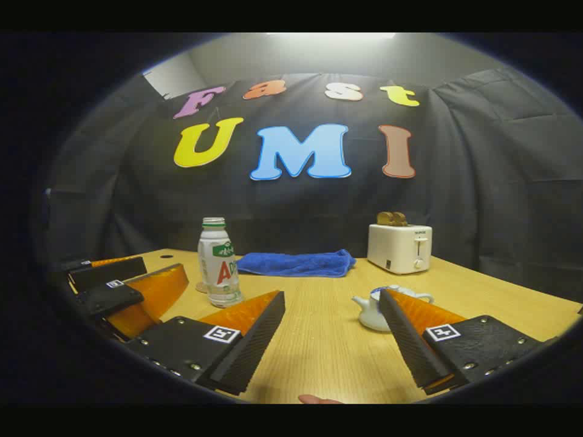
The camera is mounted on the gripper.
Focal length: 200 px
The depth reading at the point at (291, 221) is 69.0 centimetres.
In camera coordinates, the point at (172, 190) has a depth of 71.2 centimetres.
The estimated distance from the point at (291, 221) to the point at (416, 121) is 76.9 centimetres.
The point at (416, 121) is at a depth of 64.1 centimetres.
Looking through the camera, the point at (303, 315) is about 28.1 centimetres away.
